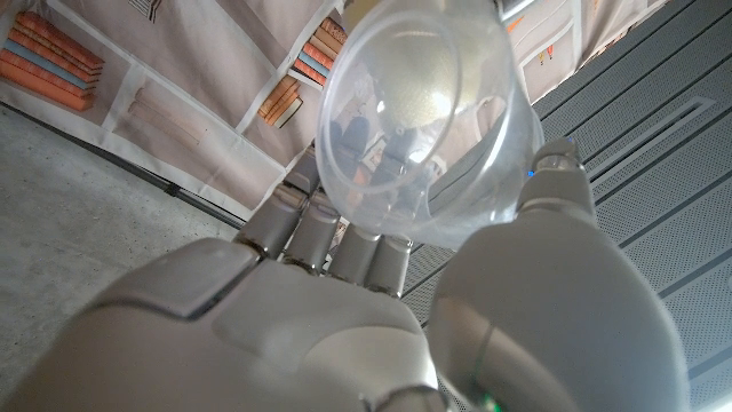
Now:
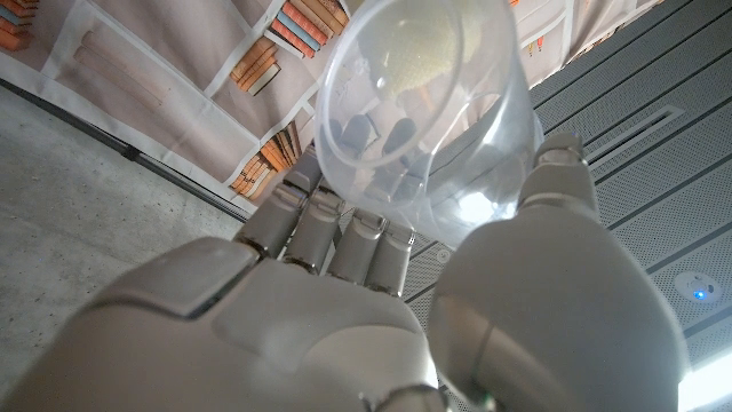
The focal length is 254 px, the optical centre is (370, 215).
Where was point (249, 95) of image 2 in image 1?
[275, 128]
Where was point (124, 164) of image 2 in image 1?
[165, 199]
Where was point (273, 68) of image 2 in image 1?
[296, 101]
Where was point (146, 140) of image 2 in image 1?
[186, 176]
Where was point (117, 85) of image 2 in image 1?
[162, 131]
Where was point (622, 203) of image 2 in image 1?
[657, 201]
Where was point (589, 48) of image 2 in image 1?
[602, 50]
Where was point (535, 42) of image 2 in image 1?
[545, 51]
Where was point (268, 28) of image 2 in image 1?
[291, 67]
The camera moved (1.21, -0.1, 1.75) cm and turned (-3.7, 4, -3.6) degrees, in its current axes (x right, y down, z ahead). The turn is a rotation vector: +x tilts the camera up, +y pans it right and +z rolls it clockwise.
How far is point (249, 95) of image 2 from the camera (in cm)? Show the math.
Match in image 1: (275, 128)
Lens distortion: small, but non-square pixels can throw off triangulation
Depth by eye ≈ 60.1 cm
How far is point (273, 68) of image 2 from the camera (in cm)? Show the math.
Match in image 1: (296, 101)
Lens distortion: small, but non-square pixels can throw off triangulation
Depth by eye ≈ 55.9 cm
